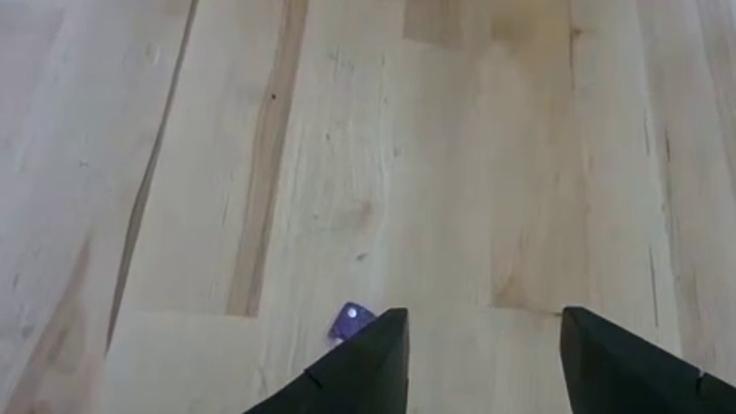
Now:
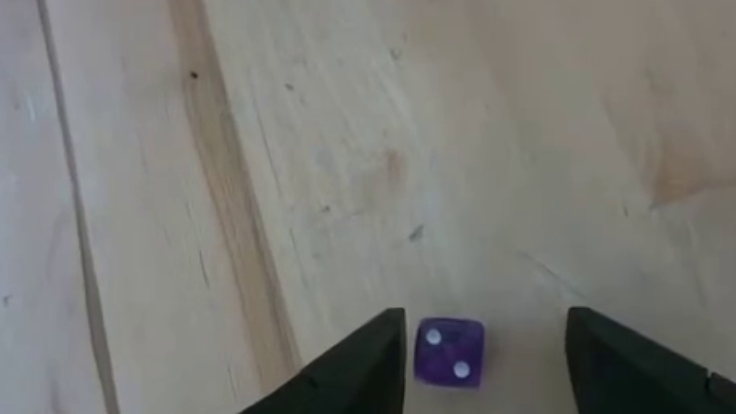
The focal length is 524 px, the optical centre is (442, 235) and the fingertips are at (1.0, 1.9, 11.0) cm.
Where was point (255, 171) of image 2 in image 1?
[283, 175]
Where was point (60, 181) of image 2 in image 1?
[155, 113]
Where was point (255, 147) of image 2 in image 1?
[290, 162]
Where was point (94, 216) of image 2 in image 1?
[167, 147]
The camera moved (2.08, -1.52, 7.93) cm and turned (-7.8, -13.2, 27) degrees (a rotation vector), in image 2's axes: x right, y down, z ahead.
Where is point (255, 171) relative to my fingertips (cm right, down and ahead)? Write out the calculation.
In image 1: (283, 175)
Lens distortion: small
Without the rotation = (283, 175) rotated by (7.8, 13.2, -27) degrees = (377, 158)
Shift in x = 377 - 255 = 122 px
Pixels from centre = 377 - 442 = -65 px
Depth = (focal length * move right - pixels from centre * move ahead) / shift = (524 * 2.08 - (-65) * 7.93) / 122 = (1089.92 - (-515.45)) / 122 = 1605.37 / 122 = 13.2 cm
Right of the camera = (x - centre x) * depth / focal length = (255 - 442) * 13.2 / 524 = -4.7 cm
Down from the camera = (y - centre y) * depth / focal length = (171 - 235) * 13.2 / 524 = -1.6 cm
From the fingertips = (right, down, depth) - fingertips = (-4.7, -1.6, 13.2) - (1.0, 1.9, 11.0) = (-5.7, -3.5, 2.2) cm
Between the fingers? no
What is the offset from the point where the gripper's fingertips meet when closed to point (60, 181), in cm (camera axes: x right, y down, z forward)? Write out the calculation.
In image 1: (155, 113)
Lens distortion: small
Without the rotation = (155, 113) rotated by (7.8, 13.2, -27) degrees = (252, 162)
Shift in x = 252 - 60 = 192 px
Pixels from centre = 252 - 442 = -190 px
Depth = (focal length * move right - pixels from centre * move ahead) / shift = (524 * 2.08 - (-190) * 7.93) / 192 = (1089.92 - (-1506.7)) / 192 = 2596.62 / 192 = 13.5 cm
Right of the camera: about -10.0 cm
Down from the camera: about -1.4 cm
From the fingertips = (right, down, depth) - fingertips = (-10.0, -1.4, 13.5) - (1.0, 1.9, 11.0) = (-11.0, -3.3, 2.5) cm
Between the fingers? no
